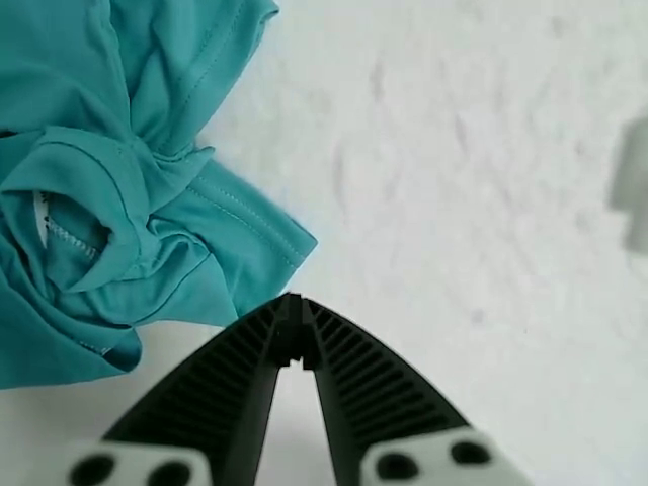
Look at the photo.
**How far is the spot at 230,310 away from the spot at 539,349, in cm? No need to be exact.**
15

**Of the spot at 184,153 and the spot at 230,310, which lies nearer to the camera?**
spot at 184,153

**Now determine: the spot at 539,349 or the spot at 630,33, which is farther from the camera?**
spot at 539,349

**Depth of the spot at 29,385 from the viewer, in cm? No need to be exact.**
20

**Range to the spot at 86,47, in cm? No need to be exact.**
18

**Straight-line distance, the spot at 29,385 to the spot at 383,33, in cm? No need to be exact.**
22

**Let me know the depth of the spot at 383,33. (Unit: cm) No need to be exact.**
19

